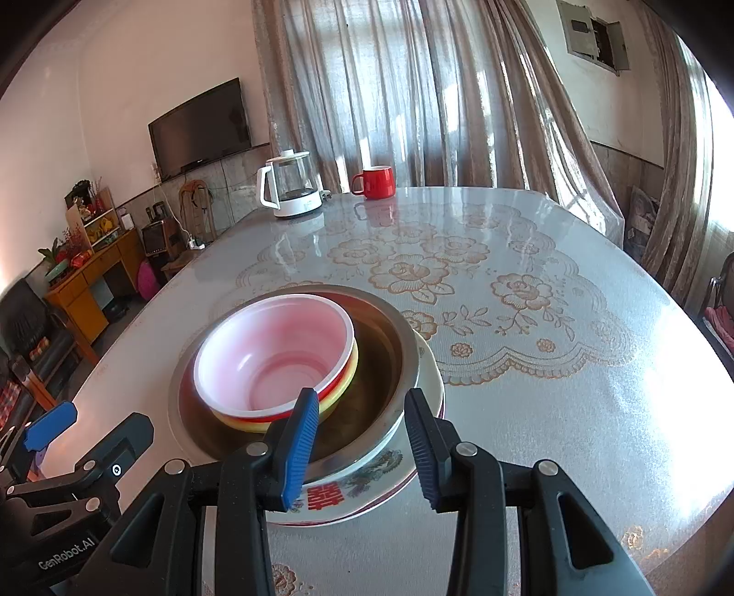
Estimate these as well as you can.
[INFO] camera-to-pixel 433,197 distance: 0.675 m.
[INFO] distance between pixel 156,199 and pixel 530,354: 2.872 m.
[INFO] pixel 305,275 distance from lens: 0.416 m.
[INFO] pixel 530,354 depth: 0.234 m.
